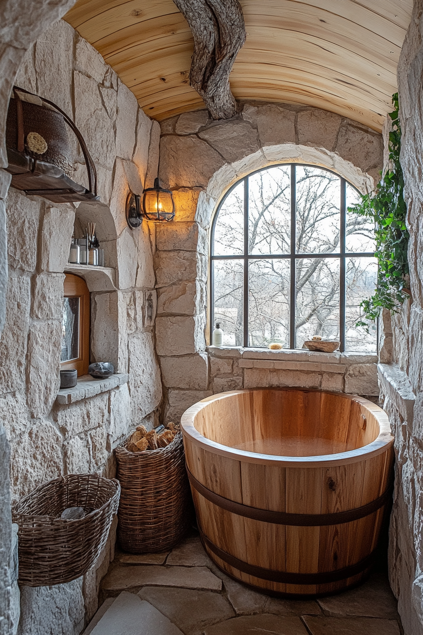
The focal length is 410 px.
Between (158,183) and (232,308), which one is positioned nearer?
(158,183)

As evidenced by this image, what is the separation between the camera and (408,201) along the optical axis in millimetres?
1567

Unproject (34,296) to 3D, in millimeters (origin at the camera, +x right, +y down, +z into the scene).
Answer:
(-725, -84, 1673)

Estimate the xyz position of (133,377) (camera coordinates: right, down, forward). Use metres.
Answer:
(-0.49, 0.38, 2.57)

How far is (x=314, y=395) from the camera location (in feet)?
9.15

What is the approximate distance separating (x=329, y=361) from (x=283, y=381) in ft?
1.14

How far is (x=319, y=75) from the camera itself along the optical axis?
212cm

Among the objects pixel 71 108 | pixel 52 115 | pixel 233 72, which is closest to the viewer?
pixel 52 115

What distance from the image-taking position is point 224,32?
181cm

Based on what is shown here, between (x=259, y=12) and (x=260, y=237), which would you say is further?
(x=260, y=237)

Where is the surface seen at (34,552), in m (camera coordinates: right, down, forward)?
(-0.59, 0.78, 1.35)

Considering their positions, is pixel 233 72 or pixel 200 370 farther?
pixel 200 370

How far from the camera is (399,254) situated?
74.5 inches

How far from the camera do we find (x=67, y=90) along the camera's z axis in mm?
1857

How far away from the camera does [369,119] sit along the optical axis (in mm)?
2412

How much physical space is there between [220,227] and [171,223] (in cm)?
47

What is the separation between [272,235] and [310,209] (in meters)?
0.33

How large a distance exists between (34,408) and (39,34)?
1.31m

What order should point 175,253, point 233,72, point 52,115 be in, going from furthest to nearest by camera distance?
1. point 175,253
2. point 233,72
3. point 52,115

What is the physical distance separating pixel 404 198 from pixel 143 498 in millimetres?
1968

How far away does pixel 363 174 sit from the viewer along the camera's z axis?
262cm

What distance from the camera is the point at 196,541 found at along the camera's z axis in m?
2.41

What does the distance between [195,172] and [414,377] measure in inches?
77.4
